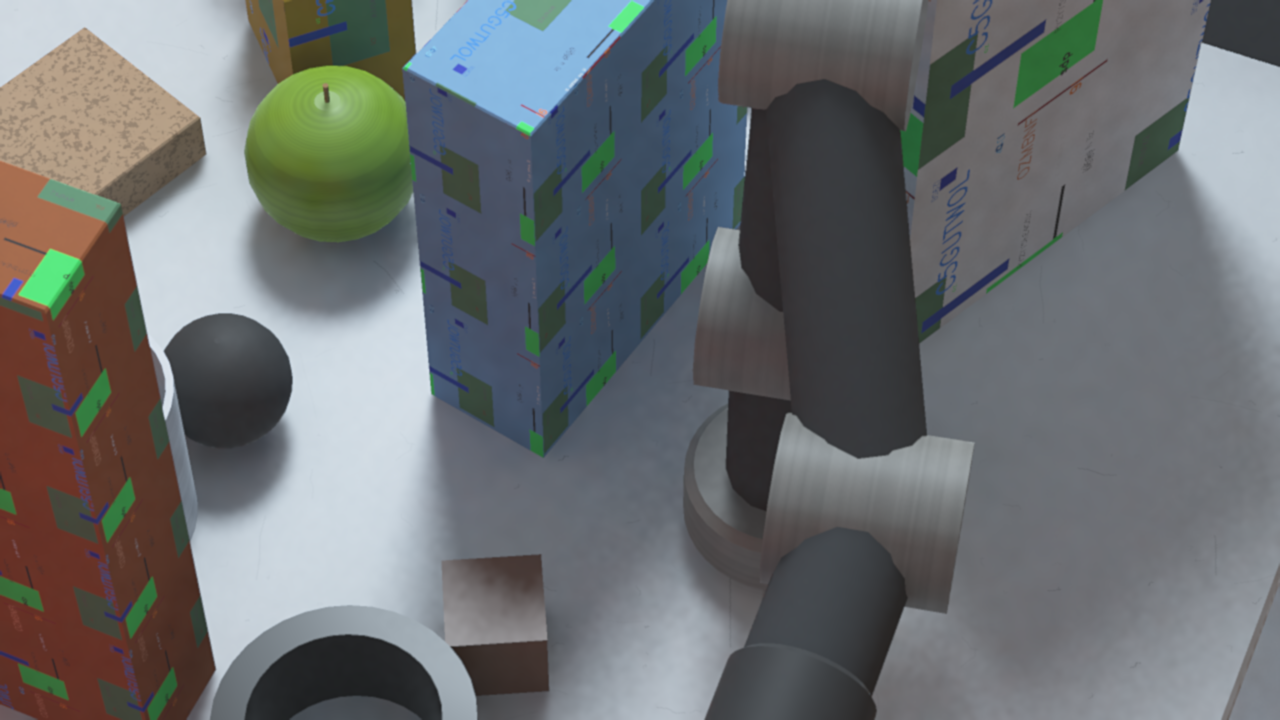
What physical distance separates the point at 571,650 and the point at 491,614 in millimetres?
51

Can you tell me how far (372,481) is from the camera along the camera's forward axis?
4.459 feet

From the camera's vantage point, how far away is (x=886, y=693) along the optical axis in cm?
129.9

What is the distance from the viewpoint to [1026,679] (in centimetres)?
130.3

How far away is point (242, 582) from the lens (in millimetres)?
1330

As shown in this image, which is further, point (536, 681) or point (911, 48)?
point (536, 681)

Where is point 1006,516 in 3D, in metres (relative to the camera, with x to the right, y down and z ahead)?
(0.153, 0.065, 1.349)

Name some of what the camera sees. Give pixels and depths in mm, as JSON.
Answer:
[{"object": "cube", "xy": [498, 622], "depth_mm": 1272}]

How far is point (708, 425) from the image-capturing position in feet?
4.375

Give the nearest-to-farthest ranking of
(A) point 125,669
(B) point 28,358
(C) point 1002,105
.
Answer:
(B) point 28,358 < (A) point 125,669 < (C) point 1002,105

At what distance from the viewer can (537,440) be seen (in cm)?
135.7

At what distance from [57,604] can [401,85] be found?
36.4cm

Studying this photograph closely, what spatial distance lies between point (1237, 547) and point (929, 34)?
269 millimetres

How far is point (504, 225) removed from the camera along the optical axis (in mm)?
1250

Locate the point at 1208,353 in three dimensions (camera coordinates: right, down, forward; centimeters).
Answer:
(24.6, -0.3, 139.9)

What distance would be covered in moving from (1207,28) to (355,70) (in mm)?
608

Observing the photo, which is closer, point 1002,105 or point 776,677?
point 776,677

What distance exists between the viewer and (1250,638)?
4.314 feet
